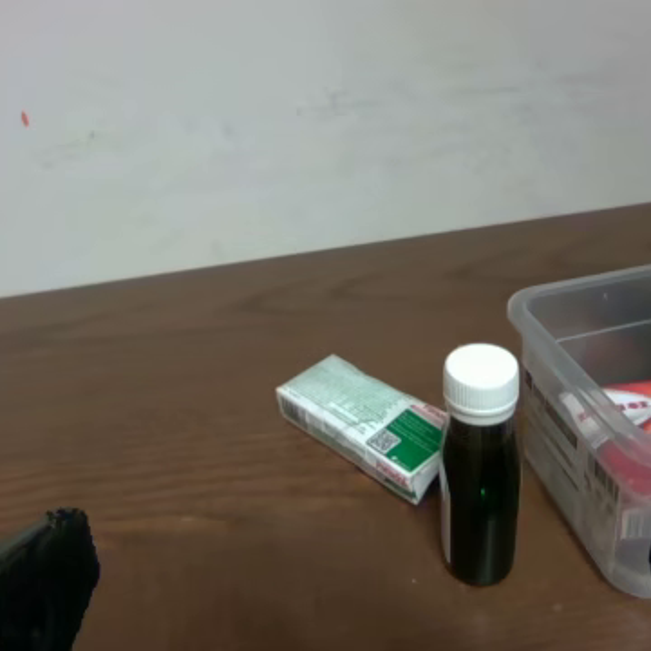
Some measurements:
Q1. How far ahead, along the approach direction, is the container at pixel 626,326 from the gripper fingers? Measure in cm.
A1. 22.7 centimeters ahead.

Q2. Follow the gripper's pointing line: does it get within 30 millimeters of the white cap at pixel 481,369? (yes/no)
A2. no

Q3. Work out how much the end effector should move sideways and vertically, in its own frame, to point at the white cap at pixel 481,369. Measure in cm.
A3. Move the gripper 4.8 centimeters right and 4.4 centimeters down.

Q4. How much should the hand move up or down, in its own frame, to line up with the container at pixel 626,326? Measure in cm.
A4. The up/down offset of the container at pixel 626,326 from the tool axis, in the tool frame, is 7.4 centimeters down.

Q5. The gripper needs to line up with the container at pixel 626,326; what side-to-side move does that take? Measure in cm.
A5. My estimate is 15.1 centimeters right.

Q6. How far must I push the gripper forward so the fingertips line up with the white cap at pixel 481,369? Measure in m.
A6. About 0.128 meters along the axis.

